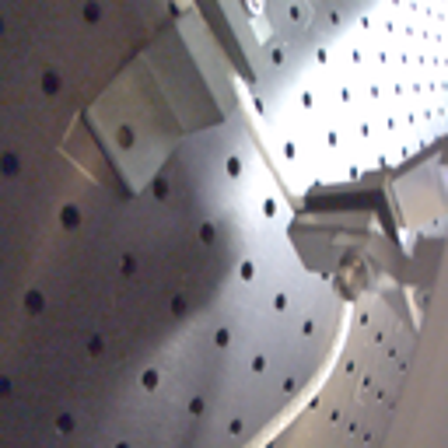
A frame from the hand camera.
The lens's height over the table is 13 centimeters.
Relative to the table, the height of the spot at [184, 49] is 3 centimeters.
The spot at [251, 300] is 0 centimeters above the table.
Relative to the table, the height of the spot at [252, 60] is 3 centimeters.
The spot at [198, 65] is 3 centimeters above the table.
